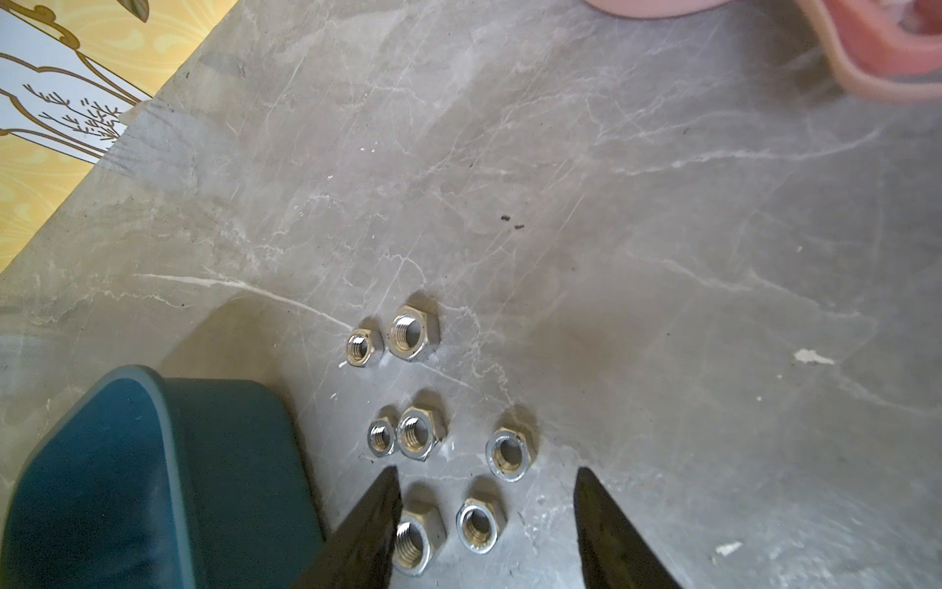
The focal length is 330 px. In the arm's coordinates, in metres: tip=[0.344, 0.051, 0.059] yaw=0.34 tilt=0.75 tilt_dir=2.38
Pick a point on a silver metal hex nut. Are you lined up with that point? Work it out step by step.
Silver metal hex nut: at (479, 520)
Where the gripper would land if lowered straight down: (527, 448)
Offset right in the image ~ -0.024 m
Offset up in the image ~ -0.031 m
Image right, in the arm's axes = (cos(yaw), sin(yaw)) = (cos(0.34), sin(0.34)) = (0.943, 0.333)
Image up, in the arm's axes = (-sin(yaw), cos(yaw)) = (-0.333, 0.943)
Move = offset right * image right + offset up * image up = -0.024 * (0.943, 0.333) + (-0.031) * (-0.333, 0.943) = (-0.012, -0.037) m
New position = tip + move = (0.344, 0.051) + (-0.012, -0.037) = (0.332, 0.014) m
Length of the move = sqrt((-0.012)**2 + (-0.037)**2) = 0.039 m
Lined up (within 0.02 m)? 0.039 >= 0.02, so no
